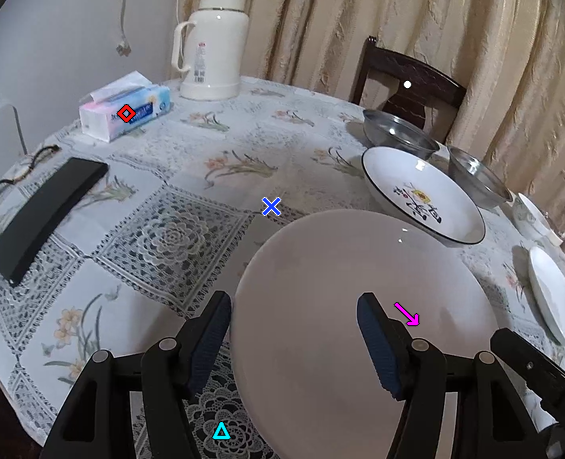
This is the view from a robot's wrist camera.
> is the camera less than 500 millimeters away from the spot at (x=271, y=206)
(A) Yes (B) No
A
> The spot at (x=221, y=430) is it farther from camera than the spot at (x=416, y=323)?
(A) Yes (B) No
B
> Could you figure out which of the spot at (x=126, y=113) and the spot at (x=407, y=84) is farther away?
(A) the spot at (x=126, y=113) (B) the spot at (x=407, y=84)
B
